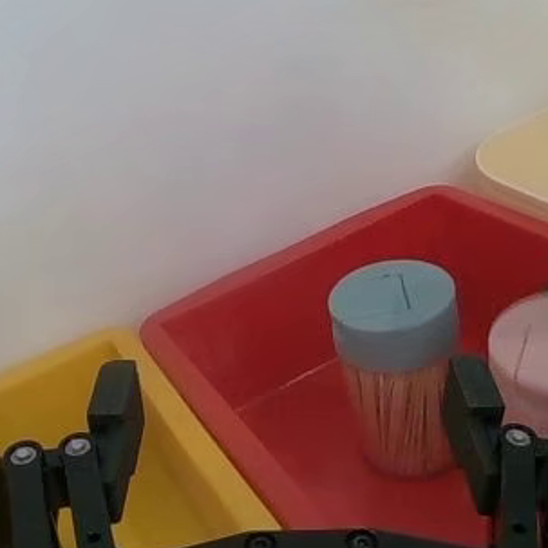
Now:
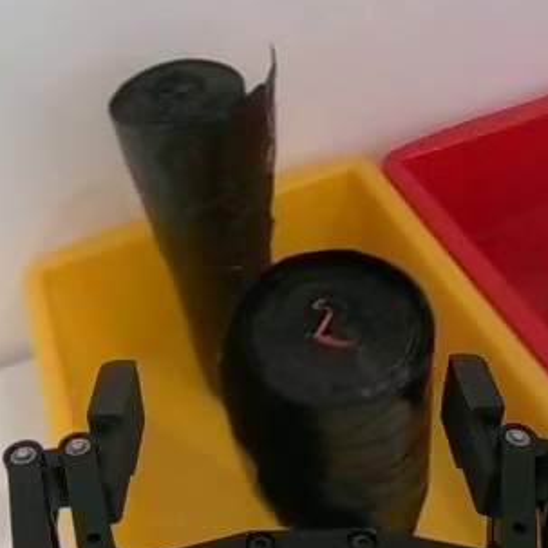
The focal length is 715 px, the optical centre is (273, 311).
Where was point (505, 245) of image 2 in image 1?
[310, 395]
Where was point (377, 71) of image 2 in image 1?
[111, 234]
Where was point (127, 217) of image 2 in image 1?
out of view
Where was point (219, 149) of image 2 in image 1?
out of view
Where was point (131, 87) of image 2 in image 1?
out of view
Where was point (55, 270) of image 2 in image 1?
out of view
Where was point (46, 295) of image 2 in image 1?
out of view
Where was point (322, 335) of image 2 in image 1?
out of view
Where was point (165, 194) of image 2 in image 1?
out of view
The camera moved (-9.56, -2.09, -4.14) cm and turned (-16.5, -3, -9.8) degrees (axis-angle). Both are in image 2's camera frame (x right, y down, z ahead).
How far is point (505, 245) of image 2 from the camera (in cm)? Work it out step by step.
In image 1: (310, 395)
Lens distortion: small
With the camera's turn undone = (310, 395) rotated by (16.5, 3, 9.8) degrees = (351, 197)
Disparity in x = 351 − 505 = -154 px
Pixels from centre = 351 − 273 = 78 px
Depth = (focal length × move right − pixels from centre × move ahead) ÷ disparity = (715 × (-9.56) − 78 × (-4.14)) ÷ (-154) = (-6835.4 − (-322.92)) ÷ (-154) = -6512.48 ÷ (-154) = 42.3 cm
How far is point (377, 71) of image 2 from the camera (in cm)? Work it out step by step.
In image 1: (111, 234)
Lens distortion: small
With the camera's turn undone = (111, 234) rotated by (16.5, 3, 9.8) degrees = (173, -11)
Disparity in x = 173 − 377 = -204 px
Pixels from centre = 173 − 273 = -100 px
Depth = (focal length × move right − pixels from centre × move ahead) ÷ disparity = (715 × (-9.56) − (-100) × (-4.14)) ÷ (-204) = (-6835.4 − 414) ÷ (-204) = -7249.4 ÷ (-204) = 35.5 cm
